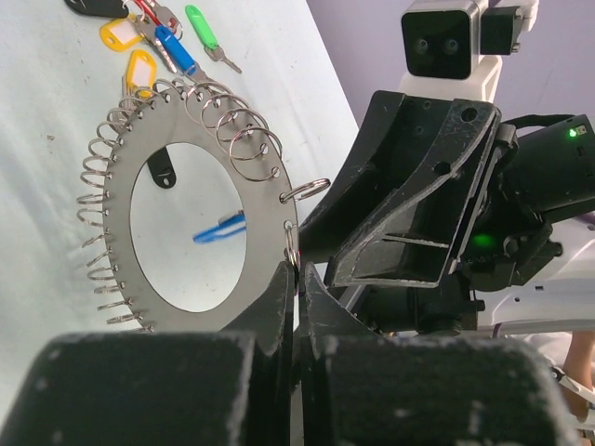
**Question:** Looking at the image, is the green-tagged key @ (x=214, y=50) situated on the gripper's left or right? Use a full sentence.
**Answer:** With respect to the fingers, the green-tagged key @ (x=214, y=50) is located on the left.

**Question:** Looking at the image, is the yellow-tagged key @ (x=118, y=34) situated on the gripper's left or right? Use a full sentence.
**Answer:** With respect to the fingers, the yellow-tagged key @ (x=118, y=34) is located on the left.

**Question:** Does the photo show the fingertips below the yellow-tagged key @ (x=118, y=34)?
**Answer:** Yes.

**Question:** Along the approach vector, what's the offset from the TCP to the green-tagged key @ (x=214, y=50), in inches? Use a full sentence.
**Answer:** The green-tagged key @ (x=214, y=50) lies ahead of the gripper tips, along the gripper axis, by 12.3 in.

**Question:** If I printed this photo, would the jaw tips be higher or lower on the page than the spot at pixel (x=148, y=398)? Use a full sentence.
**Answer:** The jaw tips are higher in the photo.

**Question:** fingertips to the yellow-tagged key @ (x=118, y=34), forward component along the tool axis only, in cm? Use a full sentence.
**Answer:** The gripper's remaining advance to be level with the yellow-tagged key @ (x=118, y=34) is 23.0 cm.

